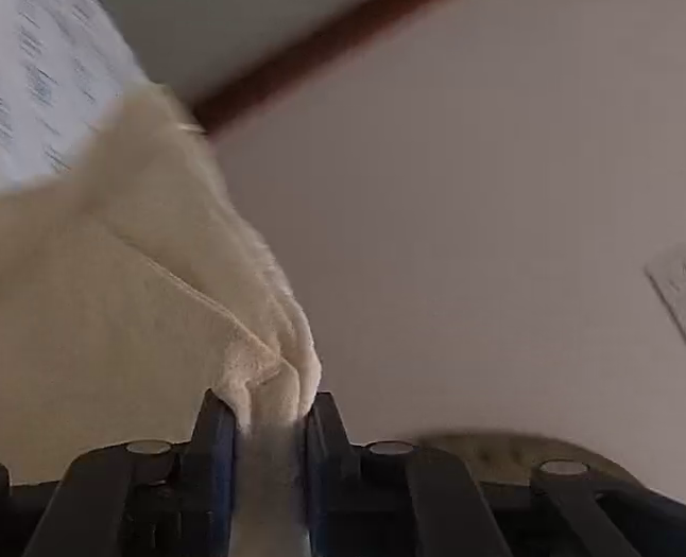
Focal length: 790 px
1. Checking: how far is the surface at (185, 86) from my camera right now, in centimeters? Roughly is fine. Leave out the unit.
153
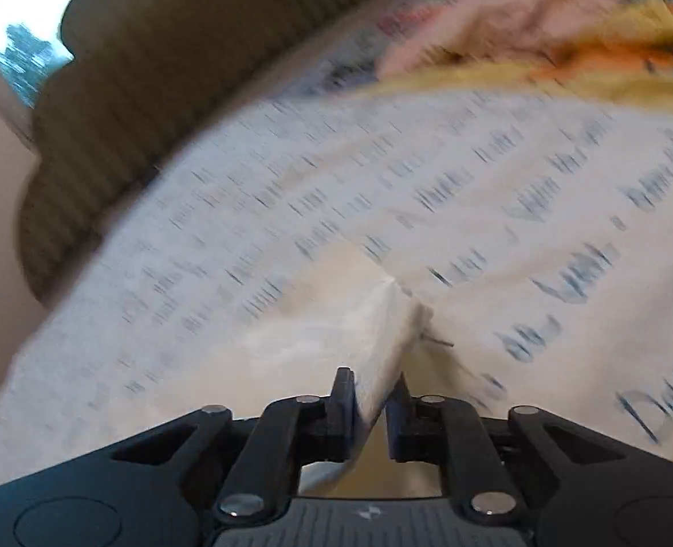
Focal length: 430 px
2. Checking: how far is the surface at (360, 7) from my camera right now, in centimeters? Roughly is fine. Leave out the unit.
157
